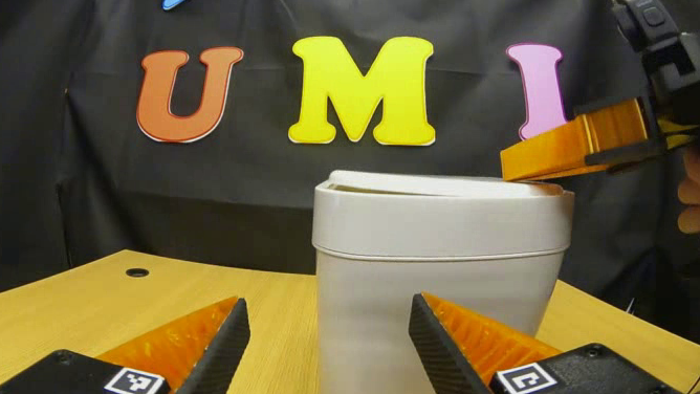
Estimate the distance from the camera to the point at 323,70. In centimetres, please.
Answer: 70.4 centimetres
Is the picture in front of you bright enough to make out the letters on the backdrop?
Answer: Yes, they're clearly visible.
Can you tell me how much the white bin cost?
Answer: No, I can't tell the bin's price from the photo.
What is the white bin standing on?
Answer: The white bin is standing on a wooden table.
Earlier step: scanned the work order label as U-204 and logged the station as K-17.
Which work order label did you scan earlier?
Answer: The work order label I scanned was U-204.
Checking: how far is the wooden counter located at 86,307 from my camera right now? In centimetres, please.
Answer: 39.6 centimetres
